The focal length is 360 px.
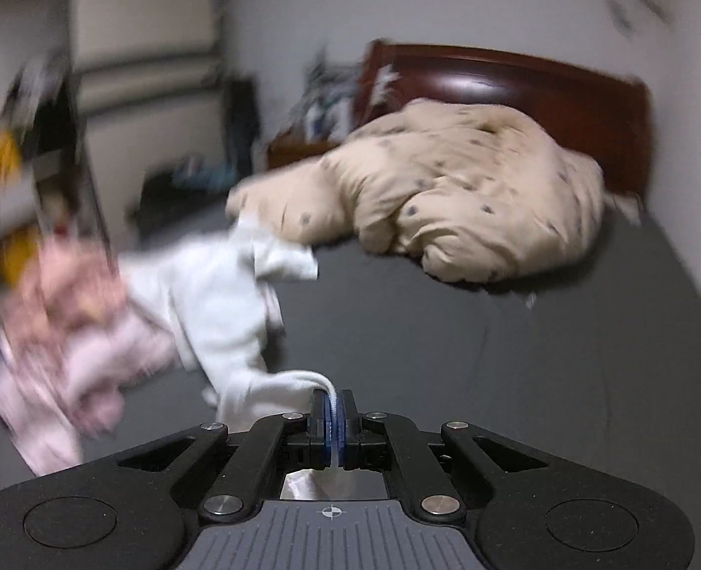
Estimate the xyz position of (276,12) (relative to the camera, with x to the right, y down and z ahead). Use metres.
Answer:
(-0.447, -1.779, 1.903)

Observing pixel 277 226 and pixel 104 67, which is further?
pixel 104 67

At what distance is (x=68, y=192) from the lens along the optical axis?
165.0 cm

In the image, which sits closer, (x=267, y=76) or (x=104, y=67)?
(x=104, y=67)

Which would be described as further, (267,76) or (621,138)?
(267,76)

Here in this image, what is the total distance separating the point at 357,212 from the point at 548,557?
2.573 ft

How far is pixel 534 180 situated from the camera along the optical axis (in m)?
0.763

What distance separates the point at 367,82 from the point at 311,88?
17.62 inches

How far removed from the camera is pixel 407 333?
0.583 m

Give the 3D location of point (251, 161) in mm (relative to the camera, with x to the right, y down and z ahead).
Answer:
(-677, -866, 2428)

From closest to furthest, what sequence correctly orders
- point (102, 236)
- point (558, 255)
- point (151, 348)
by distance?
point (151, 348) < point (558, 255) < point (102, 236)

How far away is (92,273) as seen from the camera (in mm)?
498

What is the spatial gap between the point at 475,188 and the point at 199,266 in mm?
600

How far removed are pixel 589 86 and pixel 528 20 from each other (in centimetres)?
44.5

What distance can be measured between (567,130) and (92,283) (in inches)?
74.47

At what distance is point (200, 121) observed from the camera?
211.6 centimetres

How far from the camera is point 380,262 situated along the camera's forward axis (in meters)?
0.792

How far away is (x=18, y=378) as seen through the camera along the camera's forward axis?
0.354 metres

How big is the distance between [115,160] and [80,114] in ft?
1.180

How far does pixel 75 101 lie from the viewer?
131.9 cm

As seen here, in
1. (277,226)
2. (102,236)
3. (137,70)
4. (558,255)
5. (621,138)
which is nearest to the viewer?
(558,255)

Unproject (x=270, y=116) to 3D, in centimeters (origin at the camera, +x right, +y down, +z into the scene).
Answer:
(-53.6, -116.8, 233.7)

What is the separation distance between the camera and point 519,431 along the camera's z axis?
16.07 inches
